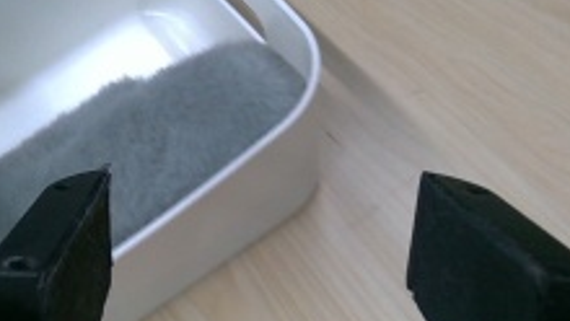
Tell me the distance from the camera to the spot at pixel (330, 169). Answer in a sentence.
Relative to the camera, the spot at pixel (330, 169) sits at a depth of 11.9 inches.
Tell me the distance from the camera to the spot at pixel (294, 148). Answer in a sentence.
The camera depth at the spot at pixel (294, 148) is 8.8 inches.
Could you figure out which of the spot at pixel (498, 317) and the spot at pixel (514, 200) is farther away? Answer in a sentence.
In terms of distance to the camera, between the spot at pixel (498, 317) and the spot at pixel (514, 200) the larger belongs to the spot at pixel (514, 200).
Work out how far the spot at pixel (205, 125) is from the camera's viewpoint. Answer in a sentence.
In this image, the depth of the spot at pixel (205, 125) is roughly 9.5 inches.
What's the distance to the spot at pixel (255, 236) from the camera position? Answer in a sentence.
Seen from the camera, the spot at pixel (255, 236) lies at a depth of 10.7 inches.
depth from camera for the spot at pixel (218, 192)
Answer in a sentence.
The camera sees the spot at pixel (218, 192) at a depth of 7.9 inches.
